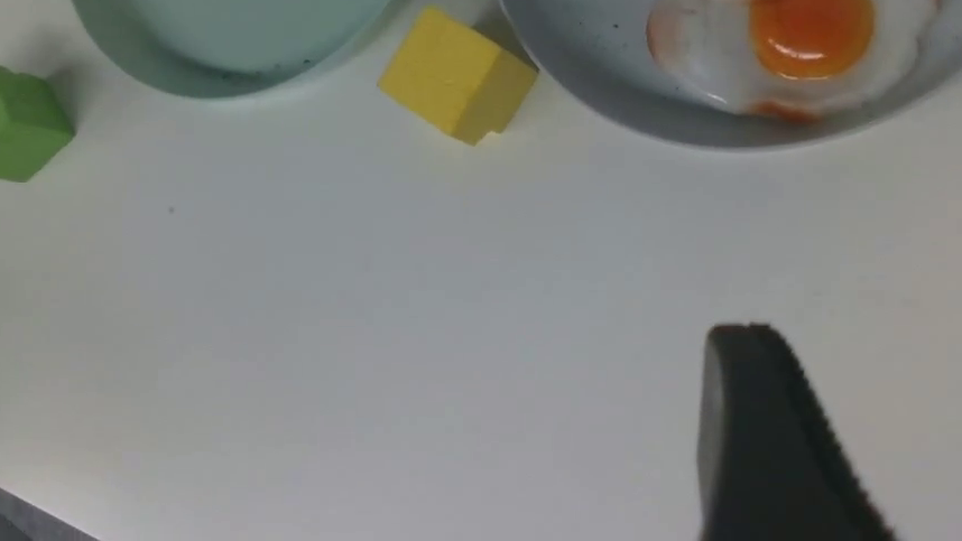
Prompt: To pass between the yellow block located at 455,77 and the green block located at 1,119 without going around either, which side of the yellow block located at 455,77 should the fingers skim past, right or left?
a. left
b. right
Response: a.

Prompt: If the green block located at 1,119 were packed so it is in the same image column as the yellow block located at 455,77, would that mean pushing it left?
a. no
b. yes
Response: a.

